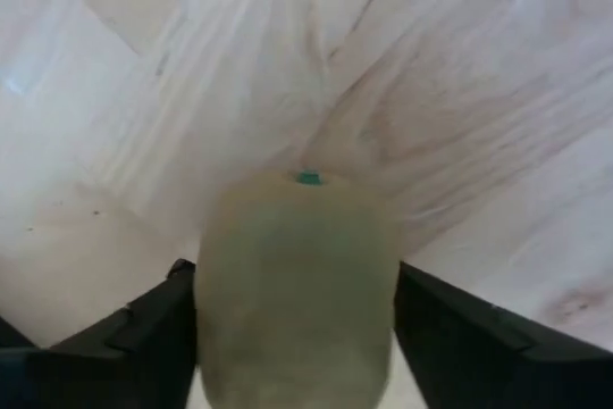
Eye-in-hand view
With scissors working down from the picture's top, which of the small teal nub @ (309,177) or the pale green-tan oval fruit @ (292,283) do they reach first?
the small teal nub
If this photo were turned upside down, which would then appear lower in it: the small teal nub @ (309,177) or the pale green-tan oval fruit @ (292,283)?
the small teal nub
